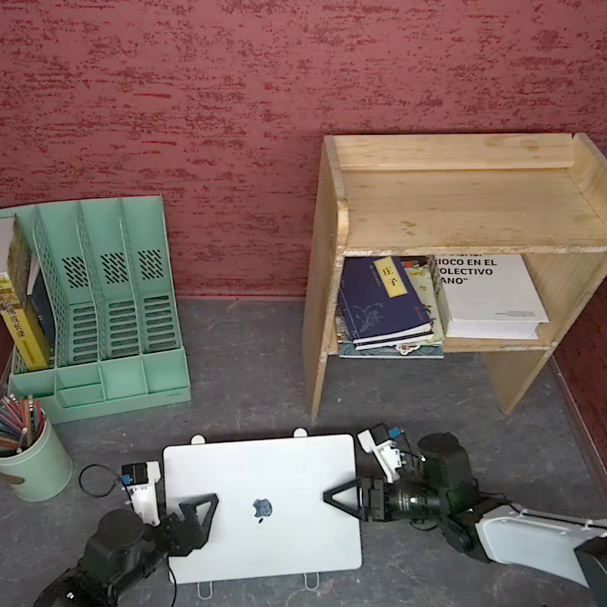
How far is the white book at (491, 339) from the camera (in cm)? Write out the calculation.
Edges: (446, 339), (536, 339)
Actual span ≈ 15.1 cm
Span in the image = 536 − 446 = 90 px
Focal length ≈ 520 px
Depth = focal length × actual span / span in the image = 520 × 15.1 / 90 = 87.2 cm
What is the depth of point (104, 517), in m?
0.660
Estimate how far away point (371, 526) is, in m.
0.899
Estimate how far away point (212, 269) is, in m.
1.202
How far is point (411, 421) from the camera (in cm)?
103.3
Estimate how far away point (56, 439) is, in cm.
91.3
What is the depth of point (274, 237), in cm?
113.1
